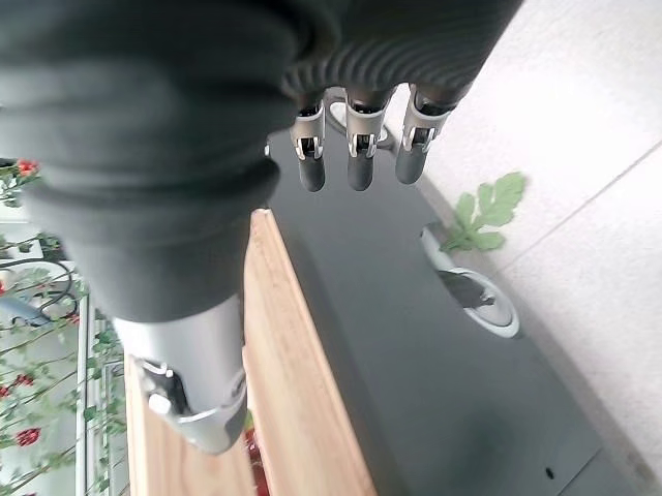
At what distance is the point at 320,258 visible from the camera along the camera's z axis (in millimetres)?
368

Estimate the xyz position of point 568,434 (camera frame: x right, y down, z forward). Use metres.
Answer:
(0.288, 0.194, 0.372)

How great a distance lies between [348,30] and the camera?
63 mm

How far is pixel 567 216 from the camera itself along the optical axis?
19.15 inches

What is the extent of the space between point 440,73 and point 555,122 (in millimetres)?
550

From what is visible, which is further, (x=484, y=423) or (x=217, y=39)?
(x=484, y=423)

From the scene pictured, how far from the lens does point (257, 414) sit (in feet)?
0.62

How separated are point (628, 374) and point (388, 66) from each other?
56.1 centimetres

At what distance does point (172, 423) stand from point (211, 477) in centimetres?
10.9

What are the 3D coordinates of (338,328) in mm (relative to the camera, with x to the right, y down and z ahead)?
(22, 61, 311)

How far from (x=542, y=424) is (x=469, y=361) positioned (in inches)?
4.01

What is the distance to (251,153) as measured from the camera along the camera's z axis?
56 millimetres

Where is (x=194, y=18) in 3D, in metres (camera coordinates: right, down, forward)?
(-0.015, -0.030, 0.040)

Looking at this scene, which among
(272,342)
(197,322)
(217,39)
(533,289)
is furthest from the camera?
(533,289)

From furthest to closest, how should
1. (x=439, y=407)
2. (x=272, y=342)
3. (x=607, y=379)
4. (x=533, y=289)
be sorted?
(x=533, y=289), (x=607, y=379), (x=439, y=407), (x=272, y=342)

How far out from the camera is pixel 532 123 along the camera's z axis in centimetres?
52.2

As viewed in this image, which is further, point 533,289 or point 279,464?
point 533,289

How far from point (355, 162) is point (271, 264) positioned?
0.422 feet

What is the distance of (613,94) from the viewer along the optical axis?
0.43 metres

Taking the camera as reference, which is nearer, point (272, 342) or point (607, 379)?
point (272, 342)

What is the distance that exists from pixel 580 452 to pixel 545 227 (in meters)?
0.31

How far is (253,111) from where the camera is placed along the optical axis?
52 millimetres

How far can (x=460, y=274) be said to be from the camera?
1.712 ft
